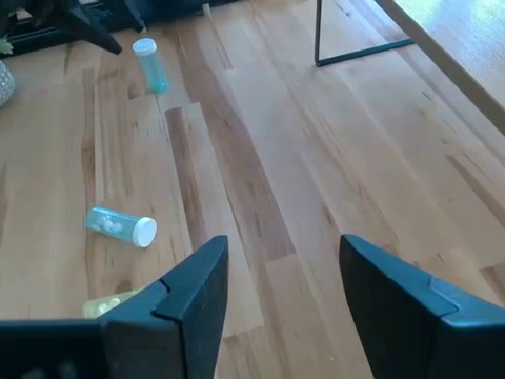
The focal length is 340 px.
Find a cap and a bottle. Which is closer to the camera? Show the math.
Cap: at (146, 225), depth ~ 30.6 cm
Bottle: at (143, 46), depth ~ 40.2 cm
Comparison: 30.6 < 40.2
Closer to the camera: cap
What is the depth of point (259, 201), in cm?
33.5
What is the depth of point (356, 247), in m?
0.09
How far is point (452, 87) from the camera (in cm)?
40.1
